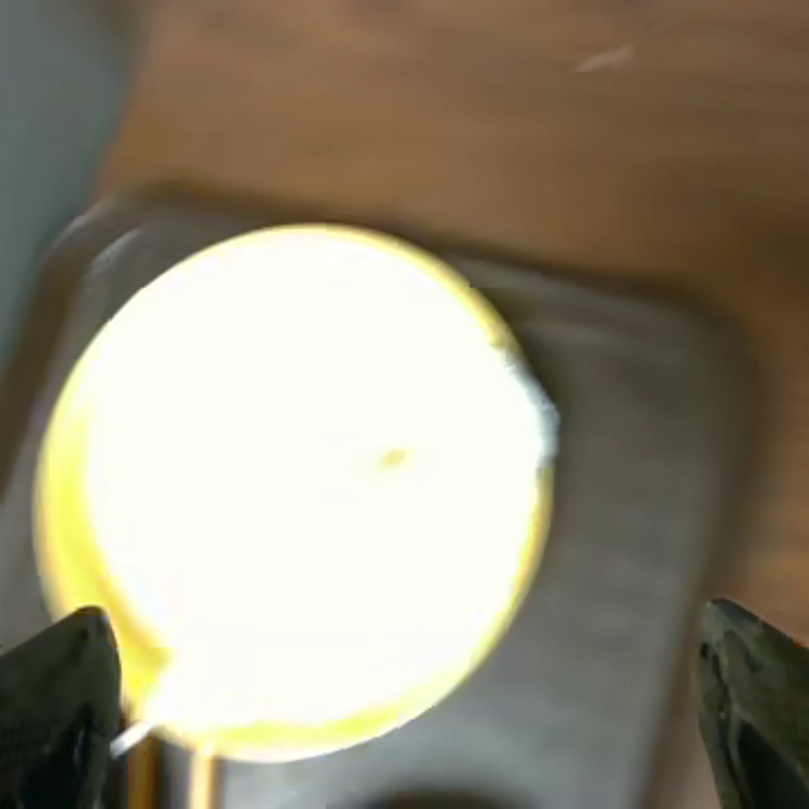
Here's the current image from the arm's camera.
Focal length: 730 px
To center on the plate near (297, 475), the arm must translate left.
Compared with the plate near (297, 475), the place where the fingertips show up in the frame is lower.
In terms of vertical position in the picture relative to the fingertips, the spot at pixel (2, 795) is further down.
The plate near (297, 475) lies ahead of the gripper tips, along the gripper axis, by 6.7 inches.
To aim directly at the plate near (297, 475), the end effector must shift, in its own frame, down.
